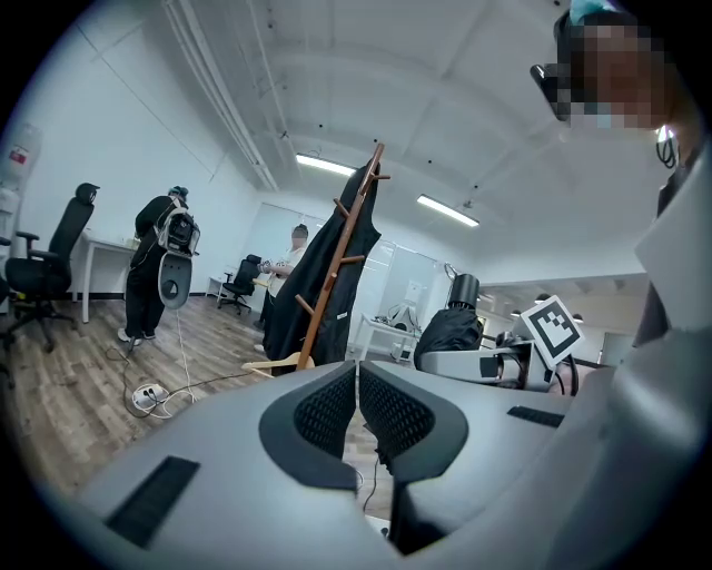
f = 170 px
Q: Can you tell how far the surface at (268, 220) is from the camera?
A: It's 355.9 centimetres away.
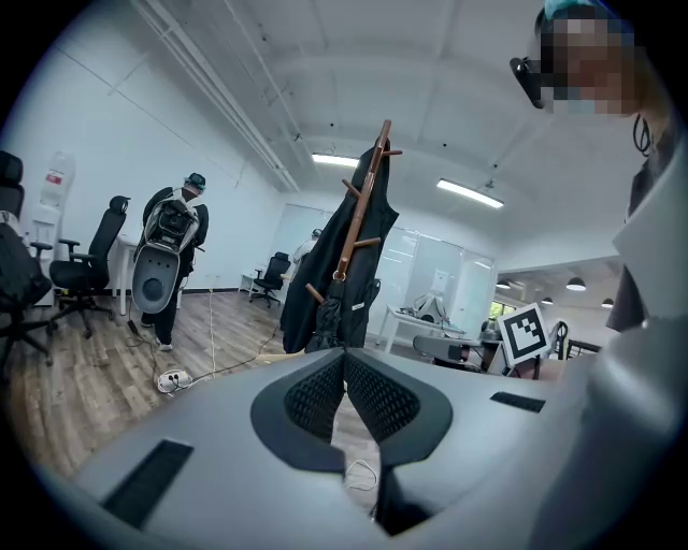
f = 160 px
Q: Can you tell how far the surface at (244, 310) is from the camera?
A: It's 251.0 centimetres away.
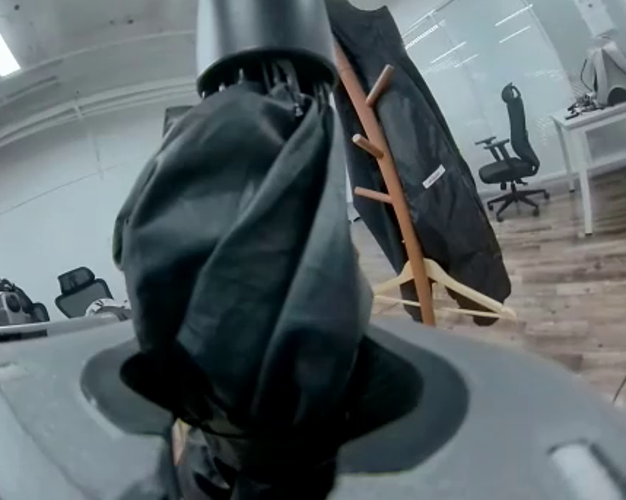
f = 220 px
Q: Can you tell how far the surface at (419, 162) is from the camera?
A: It's 42.5 centimetres away.
